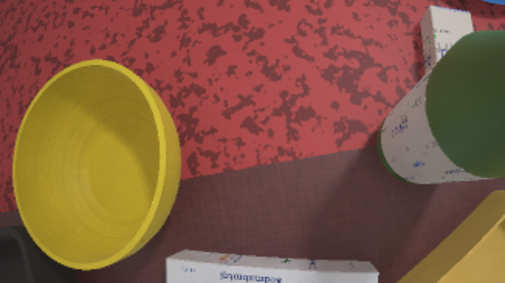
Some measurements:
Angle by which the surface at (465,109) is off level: 64 degrees
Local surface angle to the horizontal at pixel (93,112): 52 degrees
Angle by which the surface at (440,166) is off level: 90 degrees
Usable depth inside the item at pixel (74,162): 0.060 m
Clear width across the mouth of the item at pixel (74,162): 0.127 m
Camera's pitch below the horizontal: 76 degrees
